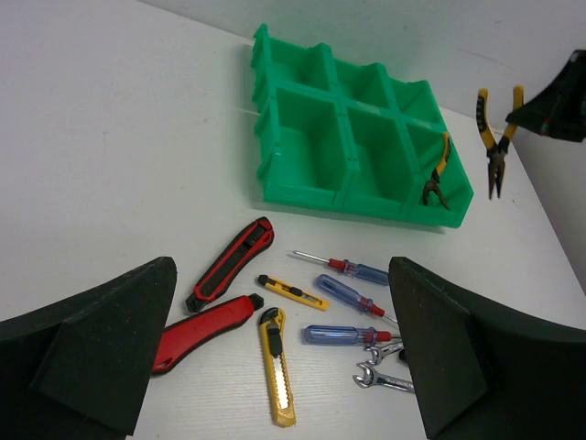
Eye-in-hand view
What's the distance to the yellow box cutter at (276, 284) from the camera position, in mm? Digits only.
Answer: 449
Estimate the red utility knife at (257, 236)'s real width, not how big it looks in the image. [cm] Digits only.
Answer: 2.8
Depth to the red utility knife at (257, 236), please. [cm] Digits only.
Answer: 45.9
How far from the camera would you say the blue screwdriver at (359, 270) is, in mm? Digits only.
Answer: 504
